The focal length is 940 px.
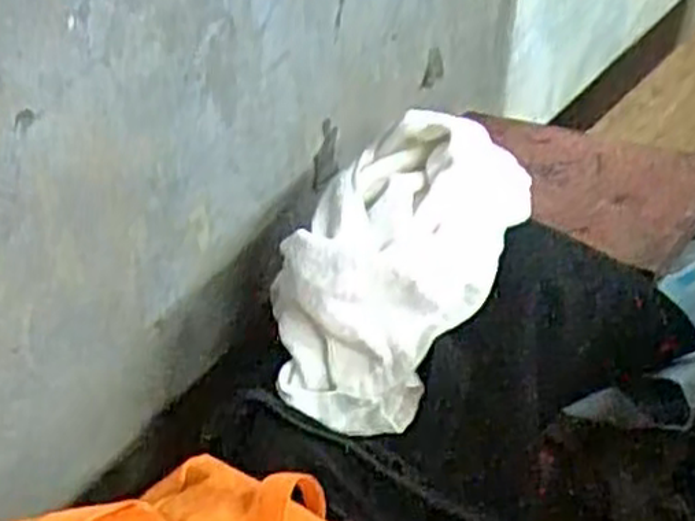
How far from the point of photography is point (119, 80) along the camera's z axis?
59.7 centimetres

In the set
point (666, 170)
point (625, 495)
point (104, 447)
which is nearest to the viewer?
point (625, 495)

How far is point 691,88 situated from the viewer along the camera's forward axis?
40.33 inches

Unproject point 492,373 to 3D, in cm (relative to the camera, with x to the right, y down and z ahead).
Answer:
(9.9, 7.7, 65.1)

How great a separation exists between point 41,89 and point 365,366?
0.284 metres

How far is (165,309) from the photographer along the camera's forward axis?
0.745 m

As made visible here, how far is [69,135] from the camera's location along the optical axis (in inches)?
22.81

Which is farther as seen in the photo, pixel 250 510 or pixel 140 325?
pixel 140 325

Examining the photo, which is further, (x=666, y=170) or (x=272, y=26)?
(x=666, y=170)

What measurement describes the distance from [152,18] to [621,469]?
435 millimetres

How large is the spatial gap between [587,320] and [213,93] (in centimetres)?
31.7

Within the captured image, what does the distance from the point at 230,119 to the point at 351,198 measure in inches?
4.32

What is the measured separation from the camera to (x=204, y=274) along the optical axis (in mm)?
759

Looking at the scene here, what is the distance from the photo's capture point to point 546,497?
63.6 centimetres

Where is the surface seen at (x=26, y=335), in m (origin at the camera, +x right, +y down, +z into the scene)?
(-0.216, 0.050, 0.628)

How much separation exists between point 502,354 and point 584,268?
4.04 inches

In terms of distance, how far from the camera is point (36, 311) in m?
0.627

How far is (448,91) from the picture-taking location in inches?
36.81

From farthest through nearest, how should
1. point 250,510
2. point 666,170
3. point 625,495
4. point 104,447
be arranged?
point 666,170, point 104,447, point 625,495, point 250,510

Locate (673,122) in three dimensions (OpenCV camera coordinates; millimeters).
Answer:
(335, -142, 984)

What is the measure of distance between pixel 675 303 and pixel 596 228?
0.100m

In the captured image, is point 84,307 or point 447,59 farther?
point 447,59

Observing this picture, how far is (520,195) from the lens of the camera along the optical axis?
710 millimetres
